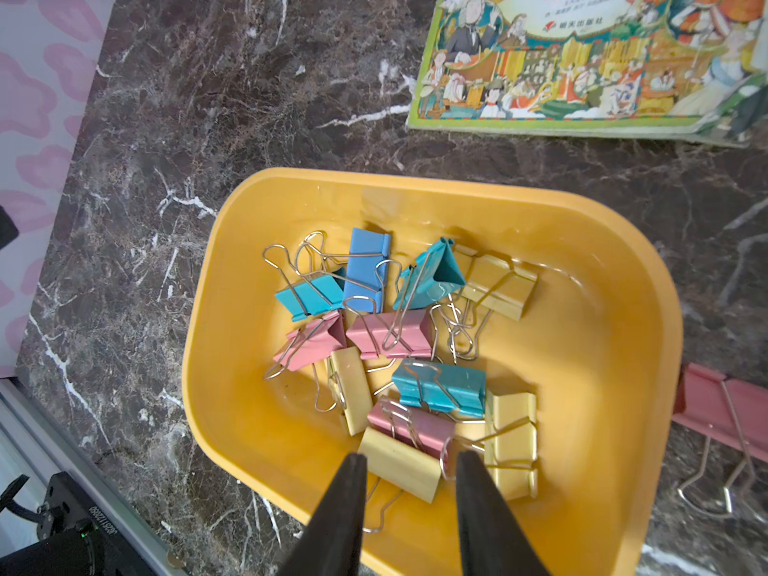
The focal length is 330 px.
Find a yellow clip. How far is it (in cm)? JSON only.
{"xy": [398, 473], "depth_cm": 18.4}
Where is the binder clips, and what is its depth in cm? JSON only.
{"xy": [386, 338], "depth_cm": 20.7}
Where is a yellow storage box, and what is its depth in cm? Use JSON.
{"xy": [599, 277], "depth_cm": 16.4}
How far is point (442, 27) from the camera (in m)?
0.227
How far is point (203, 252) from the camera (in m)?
0.311
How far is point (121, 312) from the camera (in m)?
0.356
